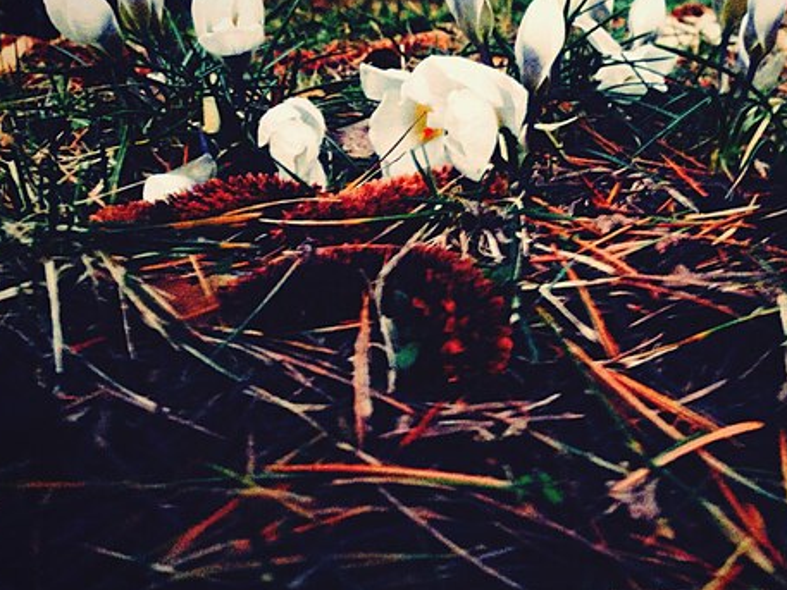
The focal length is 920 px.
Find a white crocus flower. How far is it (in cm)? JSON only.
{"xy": [441, 114], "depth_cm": 27.0}
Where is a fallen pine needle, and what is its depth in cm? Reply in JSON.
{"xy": [684, 453], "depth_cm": 21.5}
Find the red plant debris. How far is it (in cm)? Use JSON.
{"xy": [408, 300], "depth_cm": 23.5}
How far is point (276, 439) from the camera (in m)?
0.215
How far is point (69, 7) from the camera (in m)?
0.285
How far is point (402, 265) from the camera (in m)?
0.248
